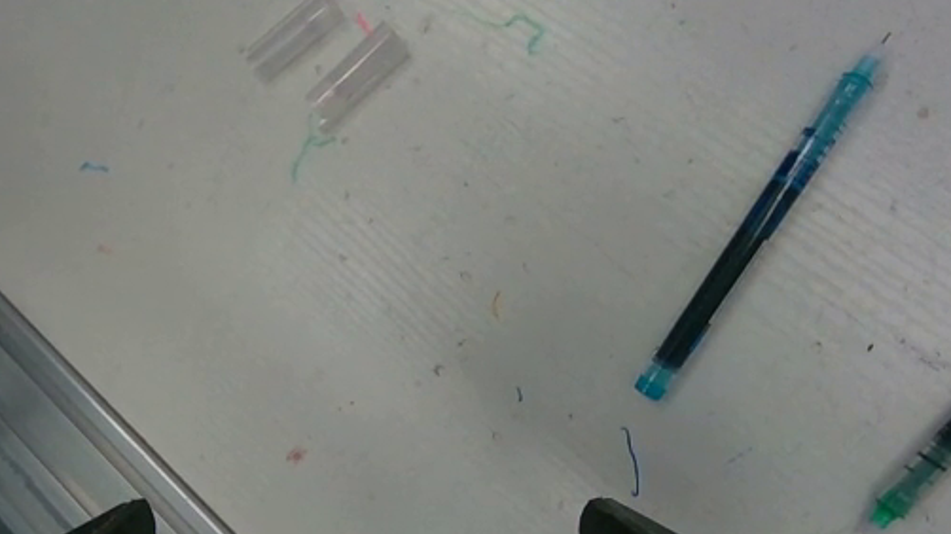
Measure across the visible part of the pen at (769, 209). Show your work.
Physical size ≈ 12.4 cm
Edges: (644, 395), (886, 37)
Size in the image = √((886 − 644)² + (395 − 37)²) = 432 px
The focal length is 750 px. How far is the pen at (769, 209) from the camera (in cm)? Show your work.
Depth = focal length × physical size / size in the image = 750 × 12.4 / 432 = 21.5 cm
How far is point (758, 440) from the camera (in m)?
0.236
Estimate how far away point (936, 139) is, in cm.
21.0
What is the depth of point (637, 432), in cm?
25.1
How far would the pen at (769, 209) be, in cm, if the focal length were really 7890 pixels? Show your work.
Depth = focal length × physical size / size in the image = 7890 × 12.4 / 432 = 226.5 cm
